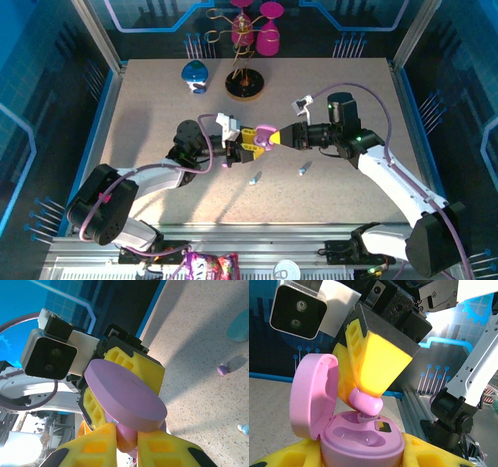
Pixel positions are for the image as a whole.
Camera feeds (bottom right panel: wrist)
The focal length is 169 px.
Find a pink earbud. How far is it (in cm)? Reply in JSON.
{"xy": [367, 404], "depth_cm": 9.3}
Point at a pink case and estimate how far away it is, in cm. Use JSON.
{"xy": [359, 448], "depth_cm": 6.5}
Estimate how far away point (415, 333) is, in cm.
14.9
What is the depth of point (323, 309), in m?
0.146
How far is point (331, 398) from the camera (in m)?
0.099
